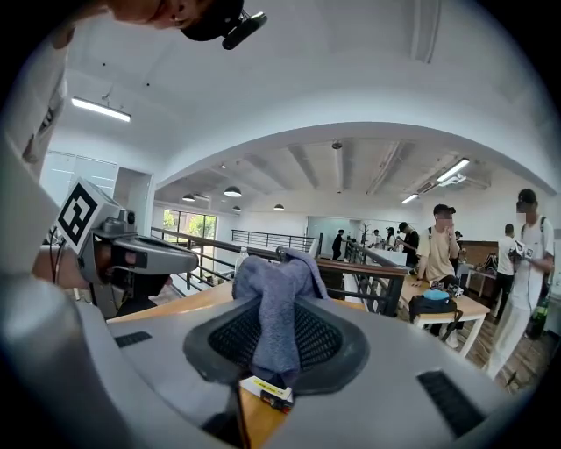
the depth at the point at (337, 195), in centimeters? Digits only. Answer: 565.2
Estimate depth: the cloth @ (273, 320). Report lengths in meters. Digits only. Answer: 0.083
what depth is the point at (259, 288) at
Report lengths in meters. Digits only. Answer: 0.099
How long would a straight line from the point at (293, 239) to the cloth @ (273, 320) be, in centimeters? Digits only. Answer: 643.0
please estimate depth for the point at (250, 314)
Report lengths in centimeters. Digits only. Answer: 7.9
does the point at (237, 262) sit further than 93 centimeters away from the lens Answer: no
